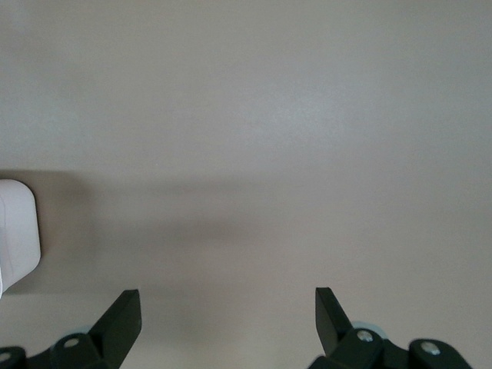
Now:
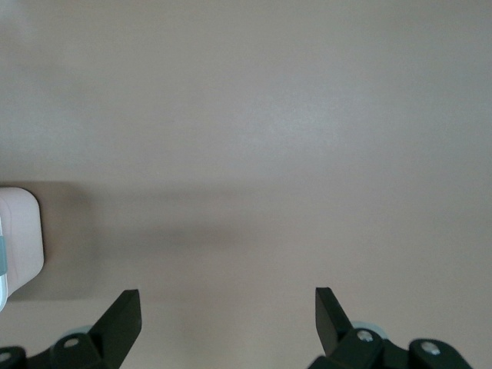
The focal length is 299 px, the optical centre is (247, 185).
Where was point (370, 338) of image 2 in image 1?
on the gripper
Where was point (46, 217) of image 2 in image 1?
[42, 210]
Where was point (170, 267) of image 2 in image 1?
[170, 262]
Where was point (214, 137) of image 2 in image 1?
[216, 127]
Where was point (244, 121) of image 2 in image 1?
[247, 111]
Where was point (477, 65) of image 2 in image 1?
[491, 52]
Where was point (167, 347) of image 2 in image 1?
[167, 342]
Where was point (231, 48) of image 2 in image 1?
[233, 34]
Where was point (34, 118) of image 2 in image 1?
[28, 106]
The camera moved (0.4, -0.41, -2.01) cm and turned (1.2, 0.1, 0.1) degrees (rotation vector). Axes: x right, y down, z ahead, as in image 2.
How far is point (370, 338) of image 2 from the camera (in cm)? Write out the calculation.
Same point in image 1: it moves with the camera, so can't triangulate
Depth by eye ≈ 10.7 cm
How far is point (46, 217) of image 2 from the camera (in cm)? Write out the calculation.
Same point in image 1: (42, 210)
Lens distortion: small
Corrected for the turn = (42, 210) rotated by (-1.2, -0.1, -0.1) degrees = (41, 217)
Shift in x = 41 - 46 = -5 px, too small to triangulate
Depth by eye ≈ 62.0 cm
